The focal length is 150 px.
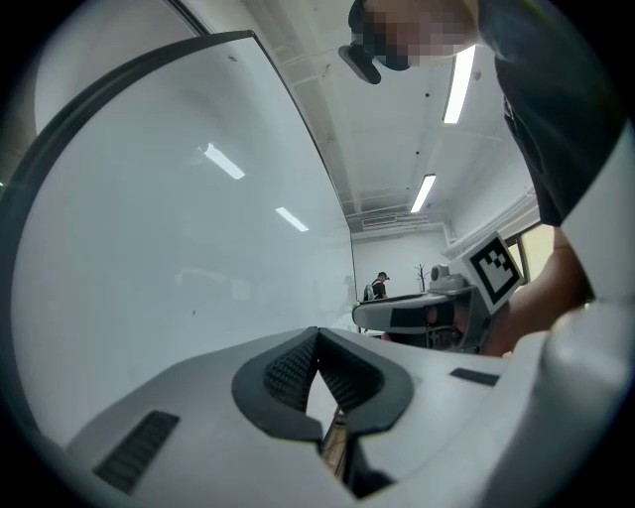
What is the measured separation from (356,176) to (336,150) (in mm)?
811

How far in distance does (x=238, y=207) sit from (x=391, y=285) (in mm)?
4419

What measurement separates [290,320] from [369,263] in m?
4.348

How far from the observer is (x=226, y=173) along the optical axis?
0.126 metres

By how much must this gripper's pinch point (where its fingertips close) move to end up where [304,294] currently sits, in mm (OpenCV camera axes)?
(-33, 23, 165)

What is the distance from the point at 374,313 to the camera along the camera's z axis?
0.151m

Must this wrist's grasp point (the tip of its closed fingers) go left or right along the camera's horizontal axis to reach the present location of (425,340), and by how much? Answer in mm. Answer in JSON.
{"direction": "right", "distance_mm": 109}

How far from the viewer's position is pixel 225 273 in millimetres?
121

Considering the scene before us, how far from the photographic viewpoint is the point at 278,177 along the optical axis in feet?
0.736

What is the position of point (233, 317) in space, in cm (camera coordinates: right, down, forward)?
(-7.7, 5.8, 12.2)

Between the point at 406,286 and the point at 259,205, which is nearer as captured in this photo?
the point at 259,205

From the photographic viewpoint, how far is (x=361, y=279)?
4206 mm

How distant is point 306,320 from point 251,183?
24.7cm

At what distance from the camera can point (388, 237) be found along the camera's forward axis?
428.7cm

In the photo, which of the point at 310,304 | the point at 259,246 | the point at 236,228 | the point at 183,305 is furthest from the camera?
the point at 310,304

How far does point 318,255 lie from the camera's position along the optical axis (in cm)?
38.2

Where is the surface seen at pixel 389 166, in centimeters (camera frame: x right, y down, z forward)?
(146.5, -179.3, 262.4)

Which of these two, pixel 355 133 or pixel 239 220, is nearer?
pixel 239 220

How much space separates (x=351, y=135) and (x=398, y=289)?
380.1cm

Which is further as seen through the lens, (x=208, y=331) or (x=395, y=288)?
(x=395, y=288)

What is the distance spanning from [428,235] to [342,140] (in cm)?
364.7

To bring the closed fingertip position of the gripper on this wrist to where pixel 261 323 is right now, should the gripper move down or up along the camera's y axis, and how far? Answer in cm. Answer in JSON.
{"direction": "down", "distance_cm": 2.7}

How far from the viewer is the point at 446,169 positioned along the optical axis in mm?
2296

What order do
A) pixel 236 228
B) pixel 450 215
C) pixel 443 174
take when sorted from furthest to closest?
pixel 450 215 > pixel 443 174 > pixel 236 228

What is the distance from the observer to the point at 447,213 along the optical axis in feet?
11.596

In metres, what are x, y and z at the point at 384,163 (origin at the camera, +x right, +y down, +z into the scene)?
(1.331, -1.809, 2.565)

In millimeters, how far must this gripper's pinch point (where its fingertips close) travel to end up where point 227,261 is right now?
102
